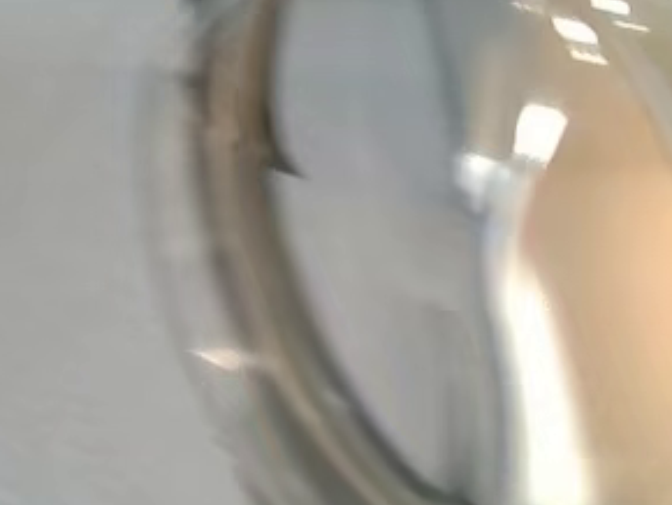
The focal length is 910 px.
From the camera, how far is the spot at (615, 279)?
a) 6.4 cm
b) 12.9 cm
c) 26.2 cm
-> c
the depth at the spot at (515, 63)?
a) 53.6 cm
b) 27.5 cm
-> b
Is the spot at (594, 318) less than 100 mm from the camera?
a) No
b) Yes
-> a
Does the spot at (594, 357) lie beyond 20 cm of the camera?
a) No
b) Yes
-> b
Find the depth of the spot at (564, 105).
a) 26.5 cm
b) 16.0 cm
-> a
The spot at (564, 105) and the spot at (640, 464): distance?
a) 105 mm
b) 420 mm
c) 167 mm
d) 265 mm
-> a
